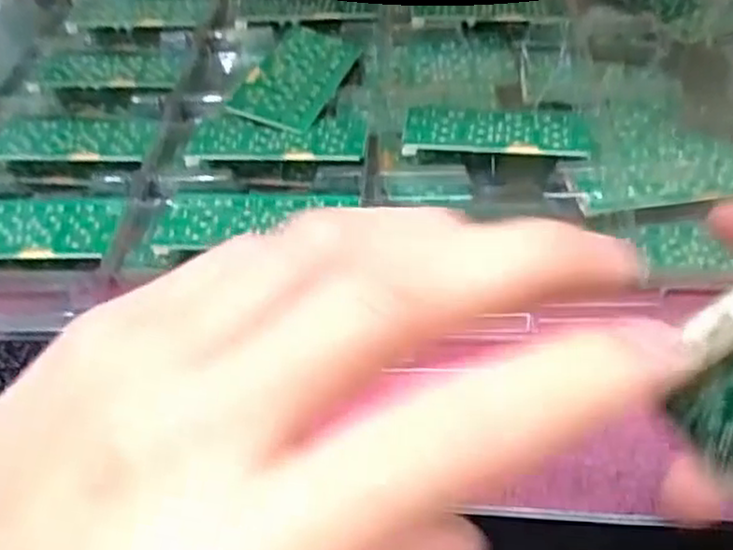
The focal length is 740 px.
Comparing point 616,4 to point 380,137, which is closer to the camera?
point 380,137

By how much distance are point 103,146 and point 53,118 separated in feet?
0.187

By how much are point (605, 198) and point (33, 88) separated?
33.8 cm

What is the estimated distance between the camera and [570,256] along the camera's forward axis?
129mm

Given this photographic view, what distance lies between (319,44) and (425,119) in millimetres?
100

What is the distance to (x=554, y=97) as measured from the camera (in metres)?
0.431

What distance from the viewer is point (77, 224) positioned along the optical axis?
1.189ft

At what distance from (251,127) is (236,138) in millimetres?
13

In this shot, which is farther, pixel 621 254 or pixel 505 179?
pixel 505 179

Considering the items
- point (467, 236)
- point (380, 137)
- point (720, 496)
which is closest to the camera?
point (467, 236)

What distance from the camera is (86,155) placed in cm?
39.1

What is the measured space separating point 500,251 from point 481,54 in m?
0.371

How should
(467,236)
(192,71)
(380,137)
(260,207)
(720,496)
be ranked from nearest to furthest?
(467,236) < (720,496) < (260,207) < (380,137) < (192,71)

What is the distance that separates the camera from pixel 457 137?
1.253 feet

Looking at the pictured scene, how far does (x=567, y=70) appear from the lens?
44.8 centimetres

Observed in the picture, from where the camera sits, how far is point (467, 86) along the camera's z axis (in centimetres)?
44.2

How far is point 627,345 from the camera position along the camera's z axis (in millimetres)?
116

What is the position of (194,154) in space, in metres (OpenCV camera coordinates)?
(-0.089, -0.063, 0.385)

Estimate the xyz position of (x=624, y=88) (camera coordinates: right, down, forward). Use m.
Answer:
(0.154, -0.111, 0.441)

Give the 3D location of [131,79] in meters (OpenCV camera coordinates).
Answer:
(-0.140, -0.116, 0.440)

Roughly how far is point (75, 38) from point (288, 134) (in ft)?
0.649

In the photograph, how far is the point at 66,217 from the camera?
0.367 m

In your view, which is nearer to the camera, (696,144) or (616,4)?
(696,144)
